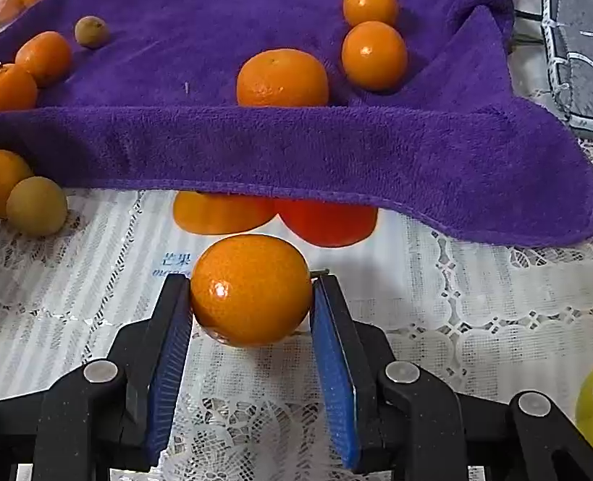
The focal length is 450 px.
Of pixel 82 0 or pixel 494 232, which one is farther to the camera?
pixel 82 0

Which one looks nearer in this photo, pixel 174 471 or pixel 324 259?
pixel 174 471

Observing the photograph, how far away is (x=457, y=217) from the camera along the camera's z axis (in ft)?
0.48

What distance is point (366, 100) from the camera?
19.4 centimetres

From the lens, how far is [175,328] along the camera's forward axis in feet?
0.33

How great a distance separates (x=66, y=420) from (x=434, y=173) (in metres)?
0.13

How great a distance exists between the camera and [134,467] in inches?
2.72

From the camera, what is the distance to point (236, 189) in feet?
0.57

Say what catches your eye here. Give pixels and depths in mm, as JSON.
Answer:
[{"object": "mandarin", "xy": [252, 290], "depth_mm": 109}, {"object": "lacy desk", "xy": [497, 333], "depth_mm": 129}, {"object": "yellowish fruit", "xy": [37, 207], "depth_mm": 170}]

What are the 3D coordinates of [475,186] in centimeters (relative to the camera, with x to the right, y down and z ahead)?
(5.9, -1.6, 13.7)

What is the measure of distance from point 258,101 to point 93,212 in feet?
0.29

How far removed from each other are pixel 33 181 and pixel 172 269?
79mm

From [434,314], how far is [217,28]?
22.1 centimetres

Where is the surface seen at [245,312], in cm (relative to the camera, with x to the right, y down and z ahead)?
(-1.2, 1.8, 10.9)

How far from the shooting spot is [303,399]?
0.415ft

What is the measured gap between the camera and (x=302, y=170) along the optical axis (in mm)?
162

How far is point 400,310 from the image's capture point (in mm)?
140

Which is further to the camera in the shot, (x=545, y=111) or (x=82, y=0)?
(x=82, y=0)
